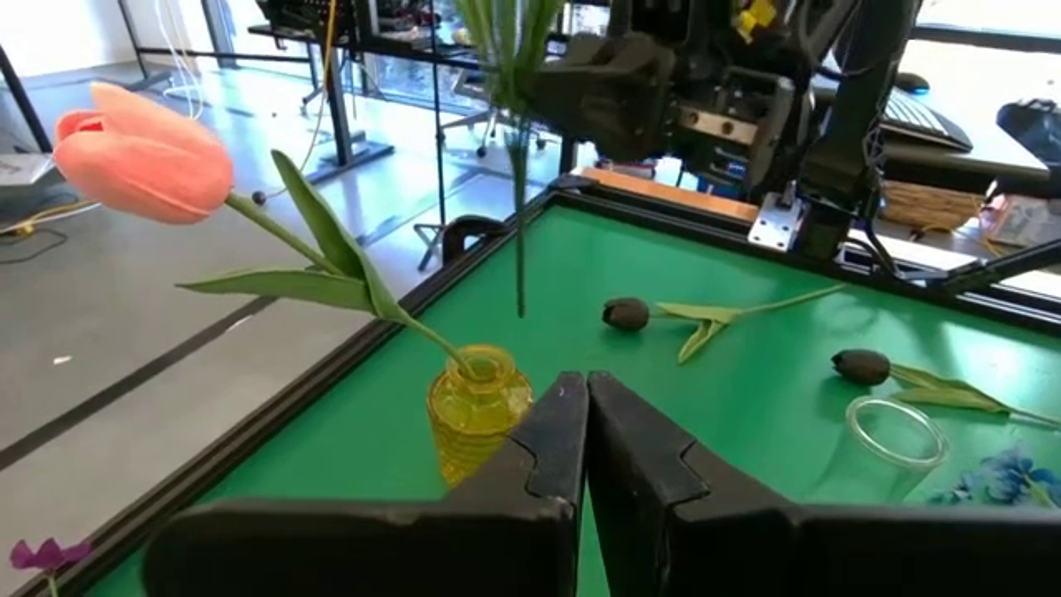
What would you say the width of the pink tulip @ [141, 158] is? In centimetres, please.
3.4 cm.
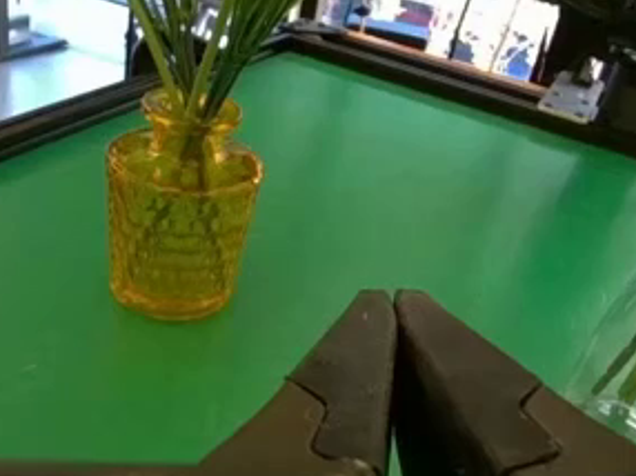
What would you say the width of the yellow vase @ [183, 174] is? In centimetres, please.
6.4 cm.
